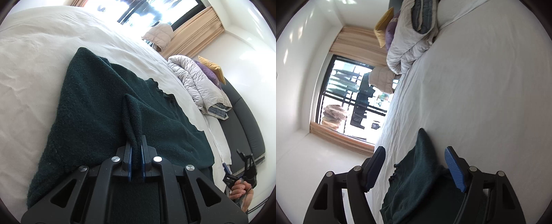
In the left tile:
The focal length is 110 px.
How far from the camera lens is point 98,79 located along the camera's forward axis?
13.9 cm

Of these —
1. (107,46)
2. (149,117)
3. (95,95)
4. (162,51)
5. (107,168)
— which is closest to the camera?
(107,168)

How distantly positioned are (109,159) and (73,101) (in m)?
0.070

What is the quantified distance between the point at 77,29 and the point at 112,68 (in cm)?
22.5

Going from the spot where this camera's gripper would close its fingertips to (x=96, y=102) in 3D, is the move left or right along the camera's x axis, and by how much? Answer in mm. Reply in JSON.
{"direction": "left", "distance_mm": 47}

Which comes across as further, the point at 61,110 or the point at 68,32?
the point at 68,32

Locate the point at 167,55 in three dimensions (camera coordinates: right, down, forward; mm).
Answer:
(770, -1351, 2211)

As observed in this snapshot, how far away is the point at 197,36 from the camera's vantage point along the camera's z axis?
183.1cm

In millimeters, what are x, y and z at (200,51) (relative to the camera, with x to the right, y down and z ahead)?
(1788, -1673, 2183)

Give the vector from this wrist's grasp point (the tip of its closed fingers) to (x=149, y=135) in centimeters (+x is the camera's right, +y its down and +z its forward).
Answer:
(2.3, 0.2, 3.0)

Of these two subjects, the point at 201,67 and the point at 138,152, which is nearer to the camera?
the point at 138,152

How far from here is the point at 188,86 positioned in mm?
1108

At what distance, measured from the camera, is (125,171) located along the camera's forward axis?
6.7 cm

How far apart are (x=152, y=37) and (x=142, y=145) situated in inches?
90.60

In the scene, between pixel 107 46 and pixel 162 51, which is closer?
pixel 107 46

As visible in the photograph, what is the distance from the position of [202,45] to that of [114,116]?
10.574ft

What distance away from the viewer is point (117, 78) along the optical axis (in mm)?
159

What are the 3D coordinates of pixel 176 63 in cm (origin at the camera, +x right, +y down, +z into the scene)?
(58.5, -67.8, 132.8)

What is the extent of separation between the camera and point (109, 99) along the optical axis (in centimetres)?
14.0

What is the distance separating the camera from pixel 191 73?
3.616 feet

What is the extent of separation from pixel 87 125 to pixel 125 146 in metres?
0.045

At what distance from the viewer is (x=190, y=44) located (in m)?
2.033

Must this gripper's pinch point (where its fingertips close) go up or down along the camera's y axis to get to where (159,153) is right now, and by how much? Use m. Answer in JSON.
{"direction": "down", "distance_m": 0.029}

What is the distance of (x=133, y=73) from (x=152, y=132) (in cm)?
14.6

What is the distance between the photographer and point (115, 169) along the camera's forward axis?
0.069m

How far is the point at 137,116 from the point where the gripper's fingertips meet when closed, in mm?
30

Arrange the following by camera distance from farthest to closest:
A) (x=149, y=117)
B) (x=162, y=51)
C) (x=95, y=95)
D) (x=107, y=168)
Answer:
(x=162, y=51)
(x=149, y=117)
(x=95, y=95)
(x=107, y=168)
